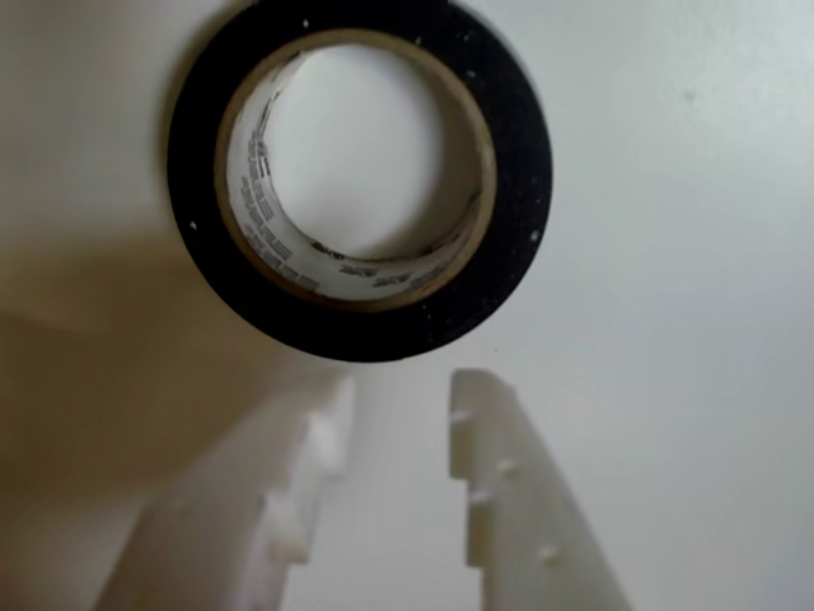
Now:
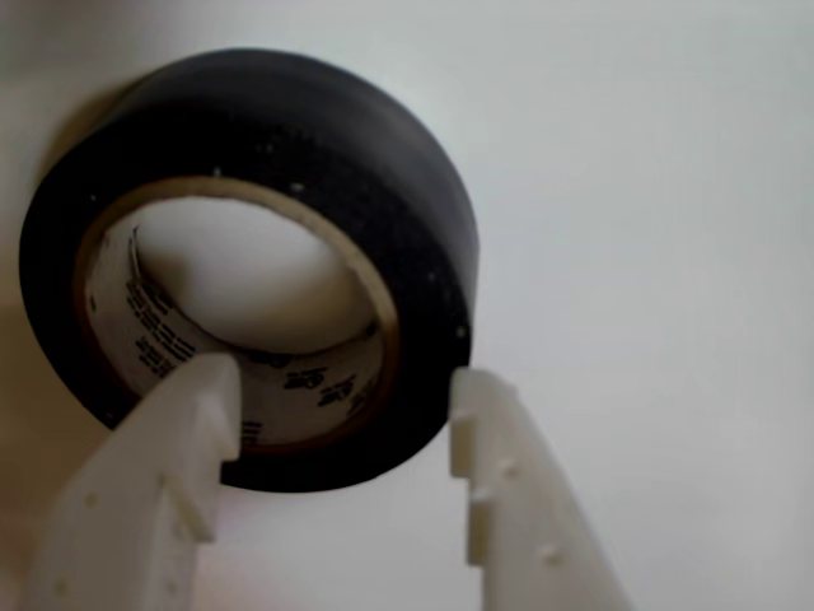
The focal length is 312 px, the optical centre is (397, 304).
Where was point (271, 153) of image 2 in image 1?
moved
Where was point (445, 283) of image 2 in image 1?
moved
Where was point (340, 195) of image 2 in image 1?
moved
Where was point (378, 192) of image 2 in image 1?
moved
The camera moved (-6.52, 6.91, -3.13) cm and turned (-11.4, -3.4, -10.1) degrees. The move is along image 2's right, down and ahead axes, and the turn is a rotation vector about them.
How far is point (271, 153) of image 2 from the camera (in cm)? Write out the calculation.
Match in image 1: it moved, so can't triangulate
Depth ~ 7.8 cm
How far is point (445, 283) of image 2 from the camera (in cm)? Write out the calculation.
Match in image 1: it moved, so can't triangulate
Depth ~ 9.1 cm
